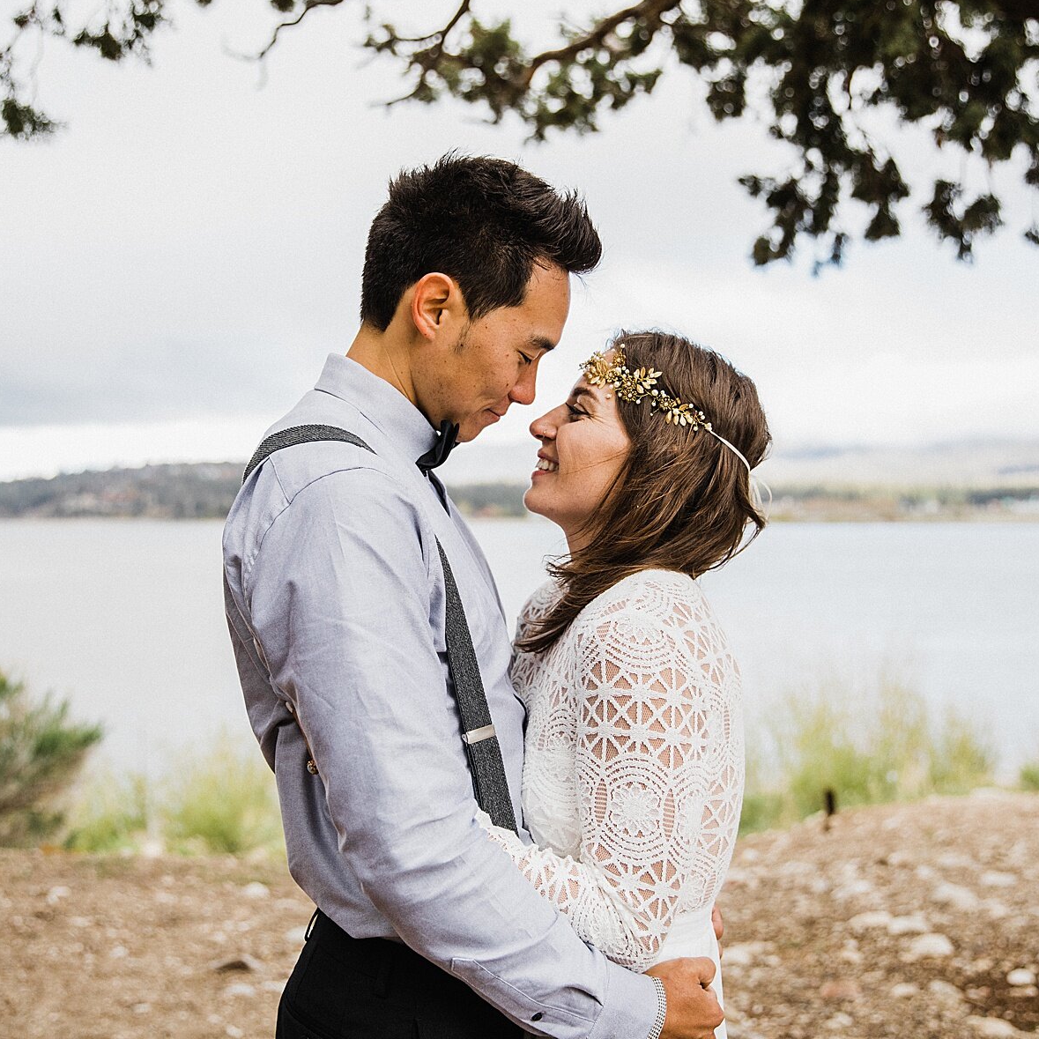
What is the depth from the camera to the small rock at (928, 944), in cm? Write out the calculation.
Edge pixels: (907, 949), (954, 948)
Physical size across the view ≈ 17.6 cm
Size in the image = √((954 - 907)² + (949 - 948)²) = 47 px
Focal length ≈ 1140 px
Depth = focal length × physical size / size in the image = 1140 × 17.6 / 47 = 426.9 cm
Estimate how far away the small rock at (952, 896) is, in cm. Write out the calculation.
Edge pixels: (933, 889), (979, 903)
Physical size across the view ≈ 20.2 cm
Size in the image = √((979 - 933)² + (903 - 889)²) = 48 px
Depth = focal length × physical size / size in the image = 1140 × 20.2 / 48 = 479.8 cm
